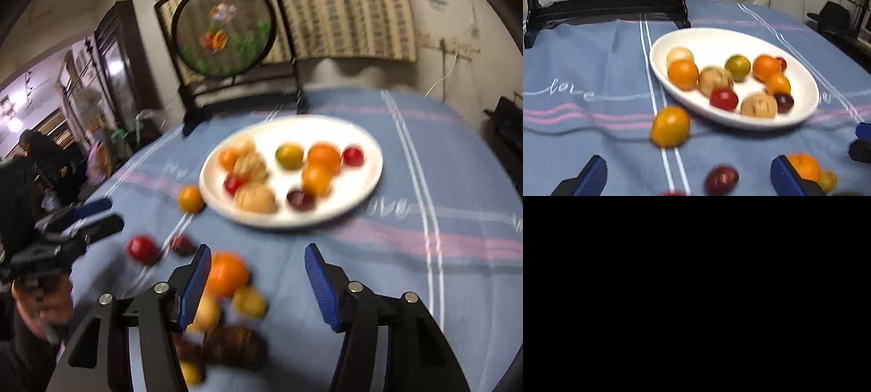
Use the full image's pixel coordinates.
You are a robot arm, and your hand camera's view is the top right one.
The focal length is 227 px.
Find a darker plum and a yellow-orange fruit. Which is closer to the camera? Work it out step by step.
Darker plum: pixel (721, 180), depth: about 18.0 cm
Yellow-orange fruit: pixel (670, 127), depth: about 21.7 cm
Depths: 18.0 < 21.7
Closer: darker plum
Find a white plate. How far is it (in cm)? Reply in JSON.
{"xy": [798, 115], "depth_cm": 24.4}
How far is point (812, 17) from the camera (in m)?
1.205
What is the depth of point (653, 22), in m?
0.516
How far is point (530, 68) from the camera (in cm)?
30.3
